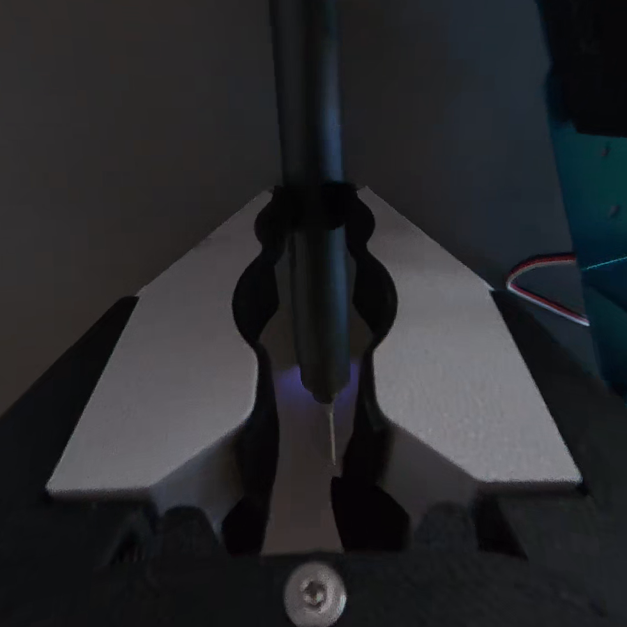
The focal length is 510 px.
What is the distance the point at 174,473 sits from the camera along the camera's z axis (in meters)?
0.069

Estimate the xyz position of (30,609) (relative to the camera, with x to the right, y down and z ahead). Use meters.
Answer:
(-0.027, 0.028, 0.056)

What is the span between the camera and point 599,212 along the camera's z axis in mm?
136

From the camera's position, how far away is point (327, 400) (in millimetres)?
165

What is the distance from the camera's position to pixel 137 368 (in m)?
0.083

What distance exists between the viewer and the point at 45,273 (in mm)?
153

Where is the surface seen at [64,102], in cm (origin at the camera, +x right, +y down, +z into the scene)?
(-6.6, -5.7, 13.2)

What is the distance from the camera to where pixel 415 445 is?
72 millimetres

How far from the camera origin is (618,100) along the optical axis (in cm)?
9.9

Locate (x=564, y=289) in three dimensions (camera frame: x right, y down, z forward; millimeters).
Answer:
(87, -10, 177)

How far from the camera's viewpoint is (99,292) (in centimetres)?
15.7

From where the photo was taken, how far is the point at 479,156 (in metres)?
0.152
